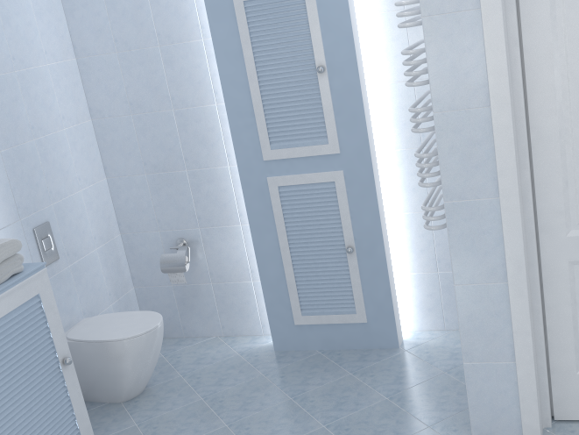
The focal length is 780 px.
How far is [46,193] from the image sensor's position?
3996mm

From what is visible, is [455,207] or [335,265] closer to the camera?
[455,207]

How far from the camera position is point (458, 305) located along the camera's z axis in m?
2.95

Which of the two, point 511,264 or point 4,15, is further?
point 4,15

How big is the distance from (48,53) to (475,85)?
7.79ft

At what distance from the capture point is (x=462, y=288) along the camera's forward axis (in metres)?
2.92

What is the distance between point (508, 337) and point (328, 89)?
146 centimetres

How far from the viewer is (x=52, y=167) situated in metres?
4.05

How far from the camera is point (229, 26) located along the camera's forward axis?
375 centimetres

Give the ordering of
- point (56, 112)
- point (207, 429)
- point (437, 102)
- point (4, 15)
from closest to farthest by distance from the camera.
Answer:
point (437, 102) < point (207, 429) < point (4, 15) < point (56, 112)

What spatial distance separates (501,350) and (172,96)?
2216mm

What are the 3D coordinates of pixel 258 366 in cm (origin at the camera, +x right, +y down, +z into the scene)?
(-16, 78, 410)

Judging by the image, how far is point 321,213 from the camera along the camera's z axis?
3.89 meters

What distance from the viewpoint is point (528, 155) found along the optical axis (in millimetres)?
2772

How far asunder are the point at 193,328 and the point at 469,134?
7.95 ft

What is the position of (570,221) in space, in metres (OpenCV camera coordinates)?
(1.05, 0.01, 2.83)

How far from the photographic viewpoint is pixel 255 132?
12.7 feet

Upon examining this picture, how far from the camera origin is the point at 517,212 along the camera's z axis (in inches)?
108

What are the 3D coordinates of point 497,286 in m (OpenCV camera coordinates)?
(0.78, 0.26, 2.87)

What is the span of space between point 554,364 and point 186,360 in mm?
2108

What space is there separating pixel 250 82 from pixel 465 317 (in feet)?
5.22

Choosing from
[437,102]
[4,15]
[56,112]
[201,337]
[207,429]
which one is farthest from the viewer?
[201,337]

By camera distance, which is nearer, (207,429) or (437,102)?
(437,102)
